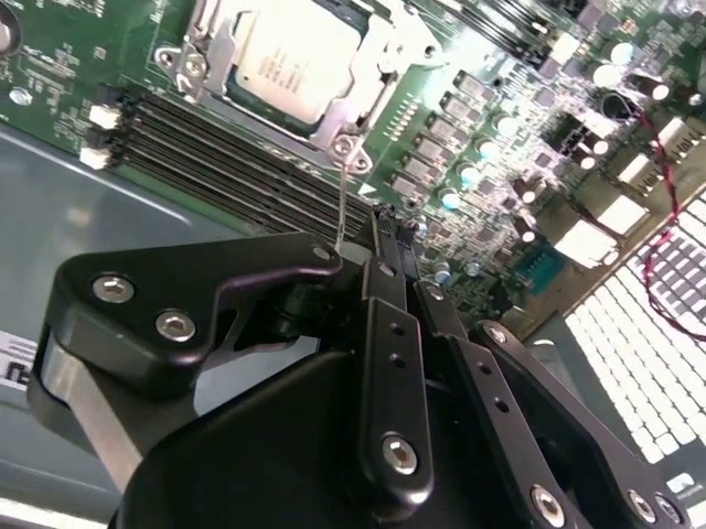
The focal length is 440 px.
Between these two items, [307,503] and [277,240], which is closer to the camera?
[307,503]

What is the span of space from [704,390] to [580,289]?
0.07 m

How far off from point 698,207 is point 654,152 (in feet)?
0.10

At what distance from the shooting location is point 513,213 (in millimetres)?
218

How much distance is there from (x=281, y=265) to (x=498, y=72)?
0.14m

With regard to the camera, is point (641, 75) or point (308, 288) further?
point (641, 75)

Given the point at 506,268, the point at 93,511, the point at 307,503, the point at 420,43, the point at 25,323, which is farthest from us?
the point at 506,268

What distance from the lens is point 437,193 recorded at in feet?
0.70

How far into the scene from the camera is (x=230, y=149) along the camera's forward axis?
202 mm

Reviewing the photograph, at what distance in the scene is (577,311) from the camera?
20.3cm

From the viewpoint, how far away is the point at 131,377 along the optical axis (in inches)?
2.68

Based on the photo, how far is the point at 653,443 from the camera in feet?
0.49

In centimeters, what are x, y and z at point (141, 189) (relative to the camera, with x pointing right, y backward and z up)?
(-10.2, -21.1, 3.5)

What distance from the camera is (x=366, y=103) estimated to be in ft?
0.61

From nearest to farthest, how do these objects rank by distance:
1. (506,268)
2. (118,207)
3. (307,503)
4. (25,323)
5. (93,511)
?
(307,503), (93,511), (25,323), (118,207), (506,268)

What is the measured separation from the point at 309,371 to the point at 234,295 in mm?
22

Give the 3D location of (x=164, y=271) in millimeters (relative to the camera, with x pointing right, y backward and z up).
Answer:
(-35, -82, -2)

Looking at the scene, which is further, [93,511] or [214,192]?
[214,192]

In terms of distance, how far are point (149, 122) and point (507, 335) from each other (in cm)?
17.2

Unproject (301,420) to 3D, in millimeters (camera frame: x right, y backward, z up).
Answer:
(-8, -72, -26)

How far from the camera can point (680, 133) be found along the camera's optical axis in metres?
0.18

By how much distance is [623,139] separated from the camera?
0.645 ft

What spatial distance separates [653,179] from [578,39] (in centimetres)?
7.3
